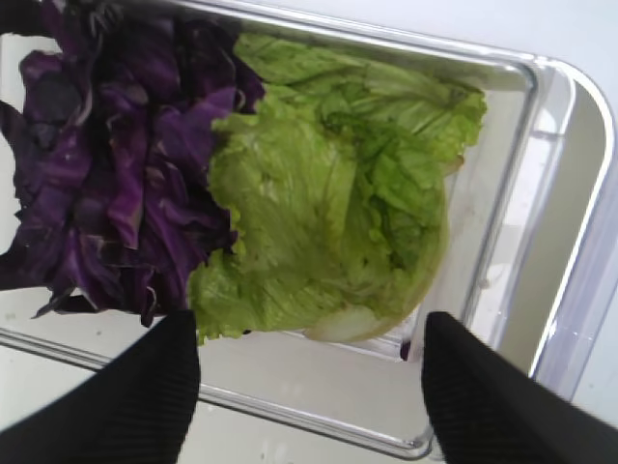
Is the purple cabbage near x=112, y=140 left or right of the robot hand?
Left.
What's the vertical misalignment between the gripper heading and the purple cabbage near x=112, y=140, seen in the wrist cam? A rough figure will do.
Up: 0.04 m.
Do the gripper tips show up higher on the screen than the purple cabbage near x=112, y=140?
No.
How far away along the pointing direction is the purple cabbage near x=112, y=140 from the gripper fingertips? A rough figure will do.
About 0.08 m.
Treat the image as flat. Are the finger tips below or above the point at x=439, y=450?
Above.
